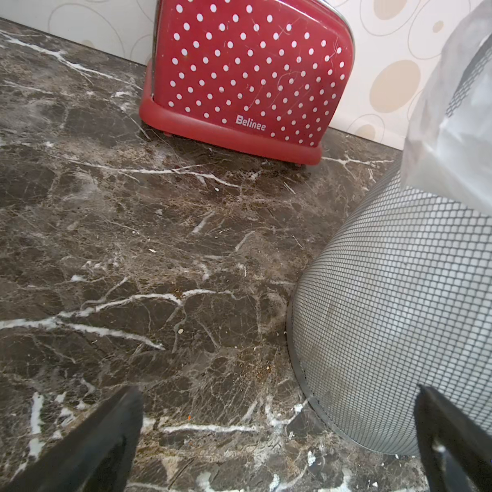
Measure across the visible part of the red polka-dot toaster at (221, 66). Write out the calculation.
True span ≈ 24.0 cm
Edges: (154, 54), (343, 88)
Span in pixels = sqrt((343 - 154)^2 + (88 - 54)^2) = 192 px
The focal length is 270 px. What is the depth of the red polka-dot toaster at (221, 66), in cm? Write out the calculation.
Distance = focal length * true span / span in pixels = 270 * 24.0 / 192 = 33.8 cm
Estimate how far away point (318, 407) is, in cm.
27.0
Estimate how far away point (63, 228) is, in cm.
27.0
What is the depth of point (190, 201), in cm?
34.6
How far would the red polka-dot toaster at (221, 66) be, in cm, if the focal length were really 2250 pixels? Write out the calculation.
Distance = focal length * true span / span in pixels = 2250 * 24.0 / 192 = 281.2 cm
